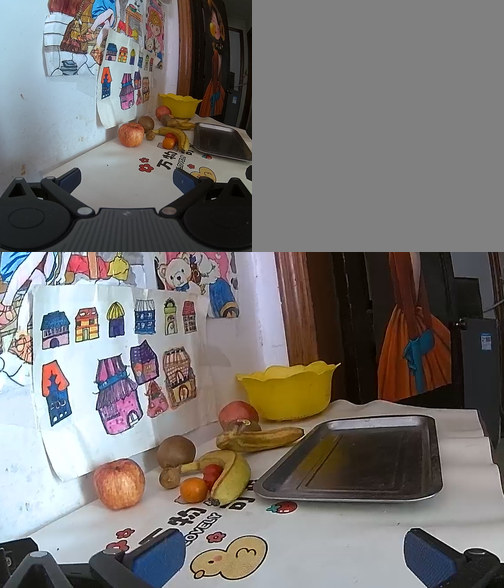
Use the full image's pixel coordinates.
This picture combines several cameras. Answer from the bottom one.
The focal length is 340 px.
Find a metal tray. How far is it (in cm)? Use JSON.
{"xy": [363, 461], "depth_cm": 44.5}
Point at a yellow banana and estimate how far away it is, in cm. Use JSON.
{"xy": [228, 474], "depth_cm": 38.2}
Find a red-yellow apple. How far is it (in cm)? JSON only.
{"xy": [119, 483], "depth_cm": 36.6}
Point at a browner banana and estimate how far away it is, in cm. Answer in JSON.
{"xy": [261, 438], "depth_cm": 52.1}
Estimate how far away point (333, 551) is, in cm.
27.1
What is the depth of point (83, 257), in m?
0.359
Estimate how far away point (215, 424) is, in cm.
66.3
